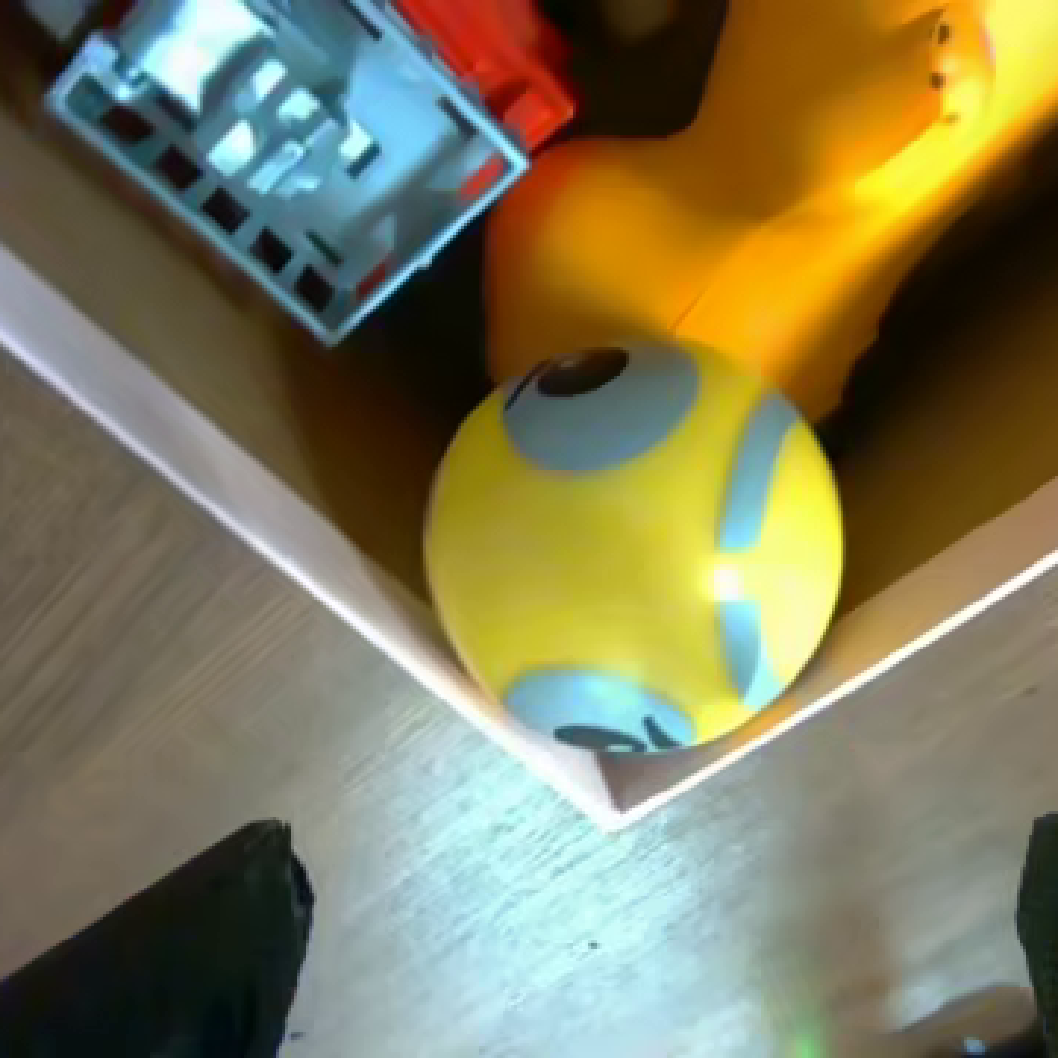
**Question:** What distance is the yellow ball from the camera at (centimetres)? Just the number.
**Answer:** 11.5

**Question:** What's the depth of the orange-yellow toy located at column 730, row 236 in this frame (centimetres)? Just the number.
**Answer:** 14.1

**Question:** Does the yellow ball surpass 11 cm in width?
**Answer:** no

